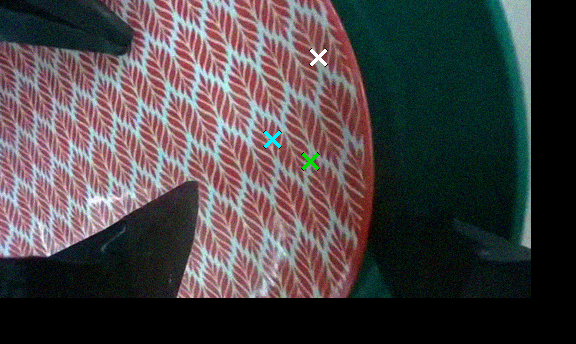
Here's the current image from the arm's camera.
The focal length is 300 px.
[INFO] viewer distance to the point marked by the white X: 100 mm
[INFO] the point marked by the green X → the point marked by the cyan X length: 15 mm
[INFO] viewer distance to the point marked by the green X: 104 mm
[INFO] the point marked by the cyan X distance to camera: 106 mm
